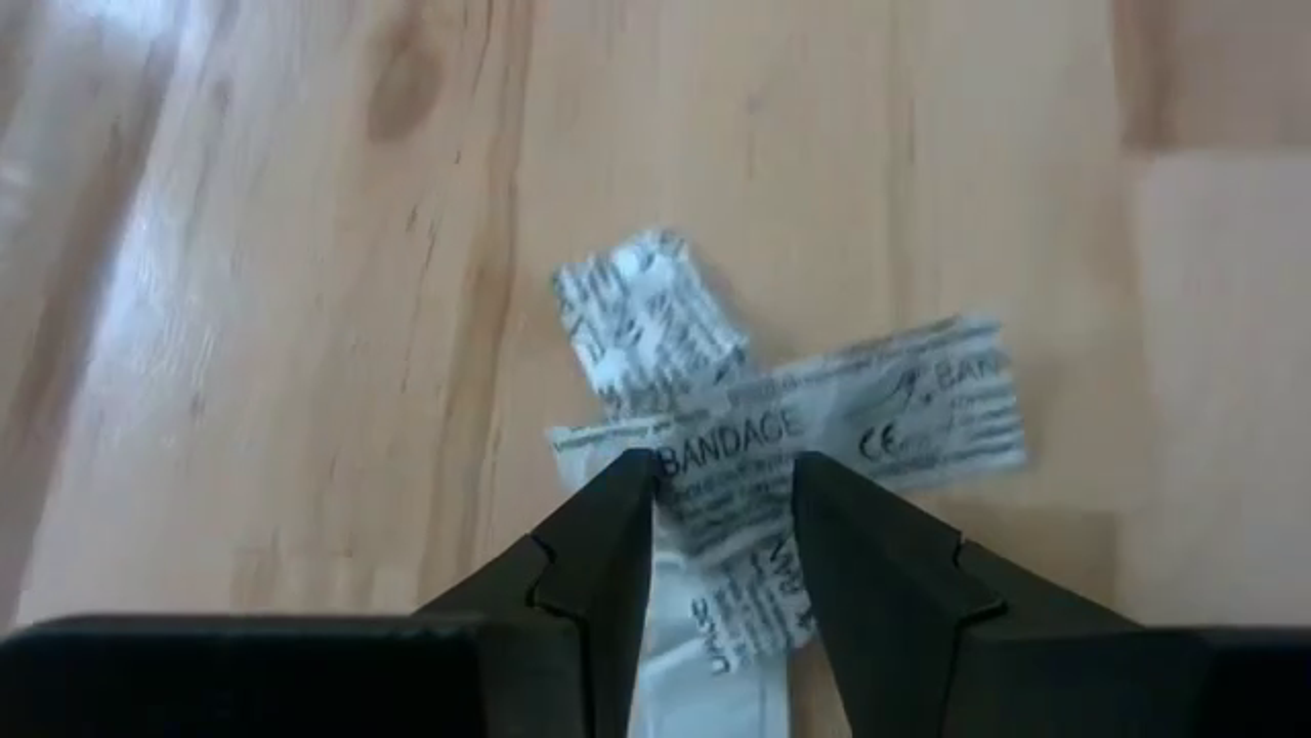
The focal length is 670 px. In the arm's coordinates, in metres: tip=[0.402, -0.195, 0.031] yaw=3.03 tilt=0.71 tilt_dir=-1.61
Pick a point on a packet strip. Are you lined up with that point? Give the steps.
Packet strip: at (715, 595)
Going straight down, the gripper lands at: (721, 490)
Error right in the picture ~ -0.001 m
Error up in the picture ~ -0.016 m
Picture right, in the arm's axes = (cos(yaw), sin(yaw)) = (cos(3.03), sin(3.03)) = (-0.994, 0.111)
Picture up, in the arm's axes = (-sin(yaw), cos(yaw)) = (-0.111, -0.994)
Move = error right * picture right + error up * picture up = -0.001 * (-0.994, 0.111) + (-0.016) * (-0.111, -0.994) = (0.003, 0.016) m
New position = tip + move = (0.402, -0.195) + (0.003, 0.016) = (0.405, -0.179) m
Distance to move = sqrt(0.003**2 + 0.016**2) = 0.016 m
Lined up (within 0.02 m)? 0.016 < 0.02, so yes
